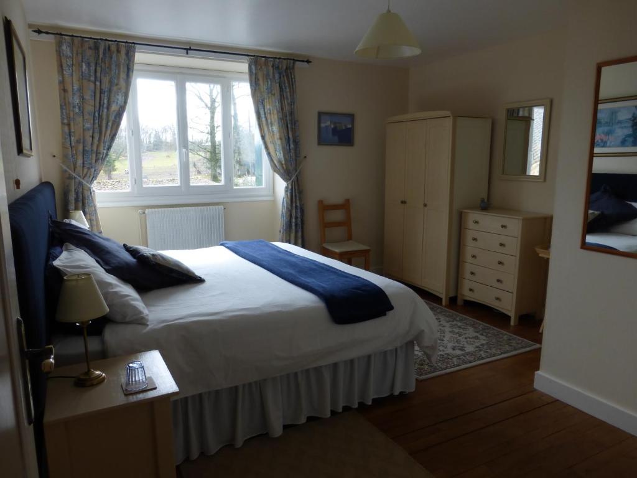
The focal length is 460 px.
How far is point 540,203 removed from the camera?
4.09 meters

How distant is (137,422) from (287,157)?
3542 mm

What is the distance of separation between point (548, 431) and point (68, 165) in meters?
3.98

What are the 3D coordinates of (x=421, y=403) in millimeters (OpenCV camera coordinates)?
(602, 963, 2674)

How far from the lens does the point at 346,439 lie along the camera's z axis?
2326 millimetres

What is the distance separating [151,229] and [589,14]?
12.6 ft

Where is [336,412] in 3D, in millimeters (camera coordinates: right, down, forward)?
(103, 974, 2559)

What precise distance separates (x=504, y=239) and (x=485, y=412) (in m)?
1.81

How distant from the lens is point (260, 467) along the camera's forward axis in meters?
2.11

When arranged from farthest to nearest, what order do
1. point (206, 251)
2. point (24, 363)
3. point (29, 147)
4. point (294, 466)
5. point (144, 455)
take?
point (206, 251) → point (29, 147) → point (294, 466) → point (144, 455) → point (24, 363)

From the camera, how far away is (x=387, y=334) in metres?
2.52

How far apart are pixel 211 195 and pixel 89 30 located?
1804mm

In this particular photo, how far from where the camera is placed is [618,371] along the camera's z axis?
7.84 ft

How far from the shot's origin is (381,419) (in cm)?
251

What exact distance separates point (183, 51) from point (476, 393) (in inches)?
146

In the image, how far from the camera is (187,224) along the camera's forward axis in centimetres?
462

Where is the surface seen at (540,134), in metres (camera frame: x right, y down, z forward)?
(1.96, -0.93, 4.04)

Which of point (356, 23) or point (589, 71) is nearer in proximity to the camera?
point (589, 71)

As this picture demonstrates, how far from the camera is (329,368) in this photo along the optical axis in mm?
2461

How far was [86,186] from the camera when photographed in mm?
3932

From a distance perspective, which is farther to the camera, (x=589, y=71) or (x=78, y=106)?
(x=78, y=106)

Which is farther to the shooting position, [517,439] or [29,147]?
[29,147]

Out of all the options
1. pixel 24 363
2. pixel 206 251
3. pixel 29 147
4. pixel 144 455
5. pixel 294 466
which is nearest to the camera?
pixel 24 363
